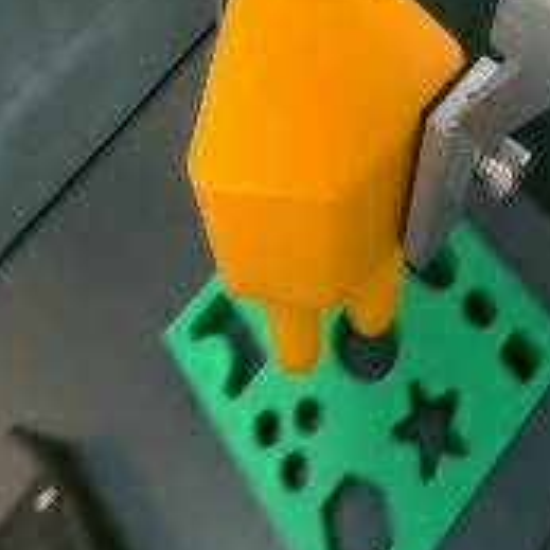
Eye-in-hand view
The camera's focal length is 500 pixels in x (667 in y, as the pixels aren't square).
Operator: How far is it from the surface at (71,227) over to the surface at (383,160)? No need to be exact. Tell me briefly.
Robot: ~0.48 m
Operator: Given the surface at (383,160) and the surface at (408,233), return the one closer to the camera. Tell me briefly.
Robot: Looks like the surface at (383,160).
Operator: Is the surface at (459,389) nearer to the point the photo was taken from than the surface at (71,227)?
Robot: Yes.
Operator: Depth of the surface at (68,389) from the viewer? No need to be exact. Tell me briefly.
Robot: The camera is 0.48 m from the surface at (68,389).
